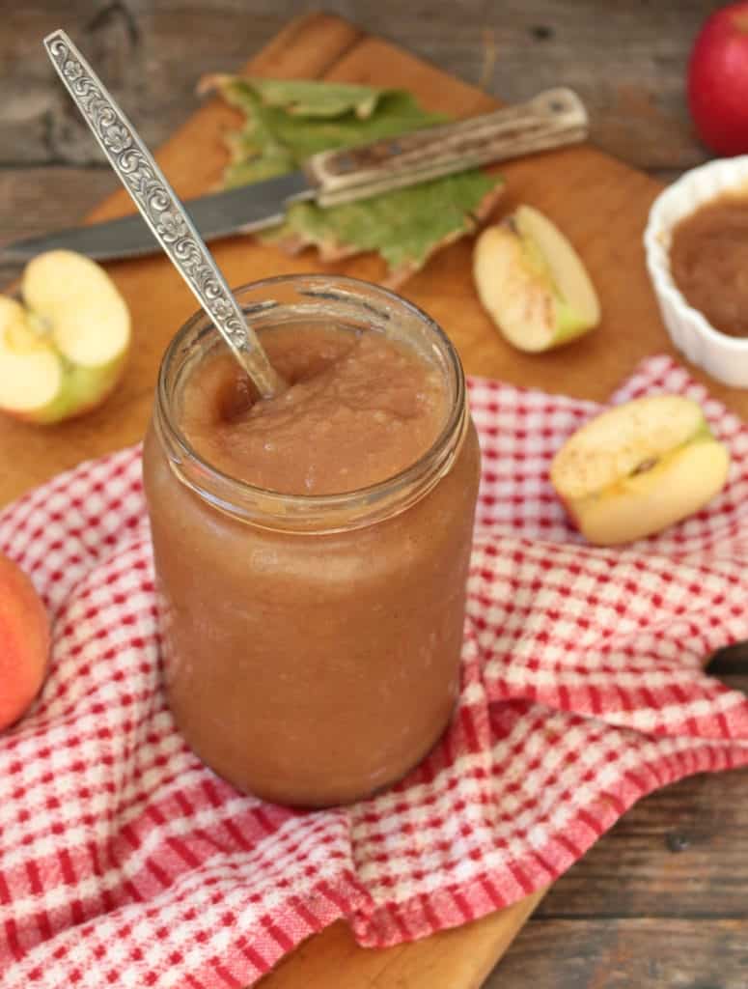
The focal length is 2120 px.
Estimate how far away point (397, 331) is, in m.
0.568
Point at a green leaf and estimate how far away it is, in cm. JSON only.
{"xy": [348, 126], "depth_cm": 83.0}
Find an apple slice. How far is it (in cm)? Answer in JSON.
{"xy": [639, 467], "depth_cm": 66.6}
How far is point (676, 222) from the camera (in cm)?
77.1
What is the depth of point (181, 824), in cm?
61.4
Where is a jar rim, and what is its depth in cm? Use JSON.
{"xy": [308, 501], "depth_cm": 51.7}
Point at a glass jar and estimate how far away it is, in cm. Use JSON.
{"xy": [314, 580], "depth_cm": 53.5}
